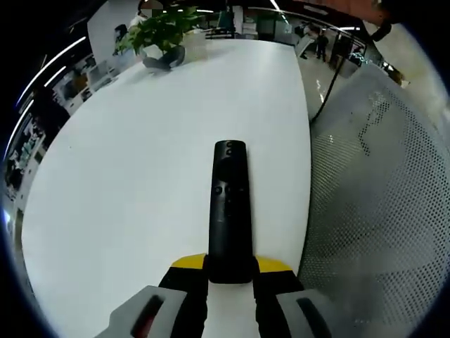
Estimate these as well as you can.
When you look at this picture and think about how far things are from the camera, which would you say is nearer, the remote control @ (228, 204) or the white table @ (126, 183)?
The remote control.
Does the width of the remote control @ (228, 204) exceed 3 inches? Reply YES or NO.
NO.
